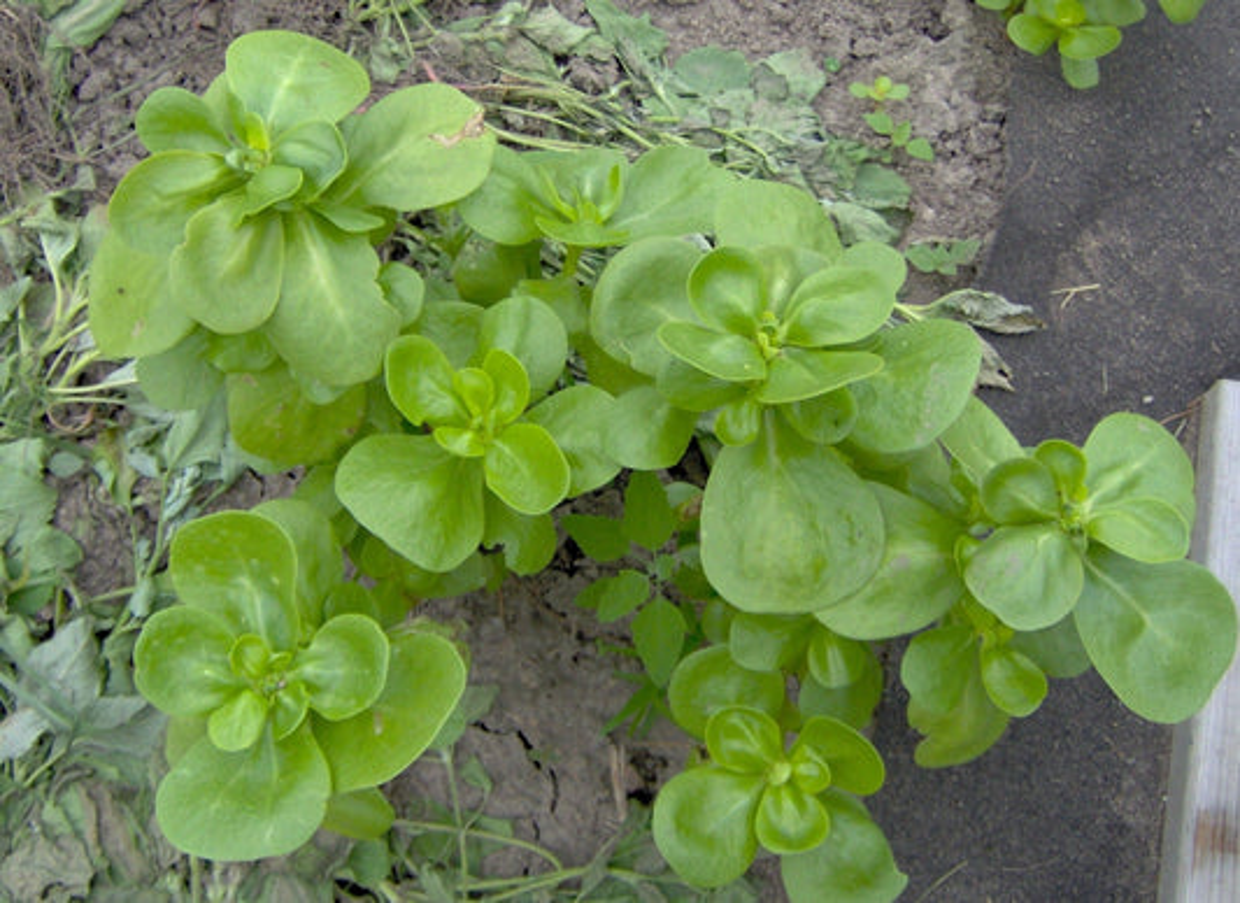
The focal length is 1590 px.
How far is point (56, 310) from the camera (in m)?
0.41
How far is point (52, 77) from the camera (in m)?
0.44
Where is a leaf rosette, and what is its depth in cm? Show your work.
Pixel: (280, 687)
Edges: (266, 510), (289, 850)
Size in pixels = √((289 − 266)² + (850 − 510)²) = 341 px
True size ≈ 6.4 cm
Depth = focal length × true size ÷ size in pixels = 1590 × 6.4 ÷ 341 = 29.8 cm
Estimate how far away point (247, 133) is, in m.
0.30
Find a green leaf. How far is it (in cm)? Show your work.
Pixel: (787, 527)
Edges: (708, 482), (873, 573)
Size in pixels = √((873 − 708)² + (573 − 482)²) = 188 px
True size ≈ 3.5 cm
Depth = focal length × true size ÷ size in pixels = 1590 × 3.5 ÷ 188 = 29.6 cm
